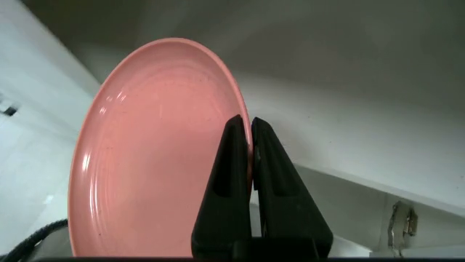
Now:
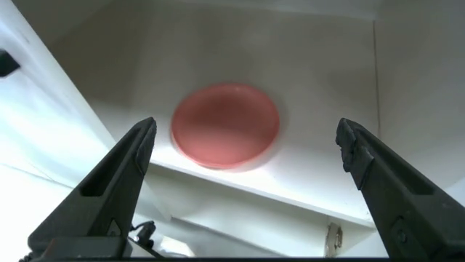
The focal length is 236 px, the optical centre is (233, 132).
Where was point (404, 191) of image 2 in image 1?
on the gripper
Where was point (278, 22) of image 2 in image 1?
out of view
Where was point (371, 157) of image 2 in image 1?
on the gripper
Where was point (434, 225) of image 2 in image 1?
on the gripper
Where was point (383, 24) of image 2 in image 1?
out of view
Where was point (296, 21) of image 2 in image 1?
out of view
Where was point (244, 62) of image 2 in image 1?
out of view
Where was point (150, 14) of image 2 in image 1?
out of view
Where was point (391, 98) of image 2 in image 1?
out of view
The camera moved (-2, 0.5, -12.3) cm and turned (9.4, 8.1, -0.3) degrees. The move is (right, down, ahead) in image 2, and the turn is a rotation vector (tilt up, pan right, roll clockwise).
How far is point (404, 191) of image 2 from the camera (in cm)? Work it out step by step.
Match in image 1: it moves with the camera, so can't triangulate
Estimated depth ≈ 7.5 cm
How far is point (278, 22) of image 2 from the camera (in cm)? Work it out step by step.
Match in image 1: out of view, so can't triangulate
Estimated depth ≈ 48.4 cm
